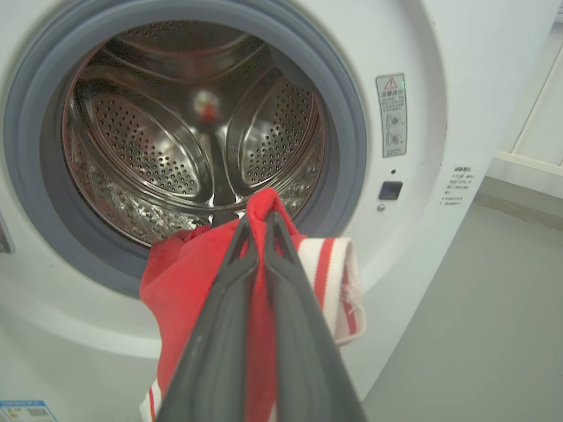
- Of point (399,194) and point (538,289), which sits deeper in the scene? Format: JSON
- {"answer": "point (538,289)"}
- What depth would a depth sensor at the camera report for point (414,87)? Measure in centimeters. Format: JSON
- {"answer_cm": 26.5}
- What's the distance to point (461,390) from the camera position? Measure in centimeters. Format: JSON
- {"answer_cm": 63.6}
- Point (463,351): less than 30 cm from camera? Format: JSON
- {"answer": false}
- I want to know how far point (558,333) is from the camera. Measure in centimeters. Format: JSON
- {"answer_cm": 80.5}
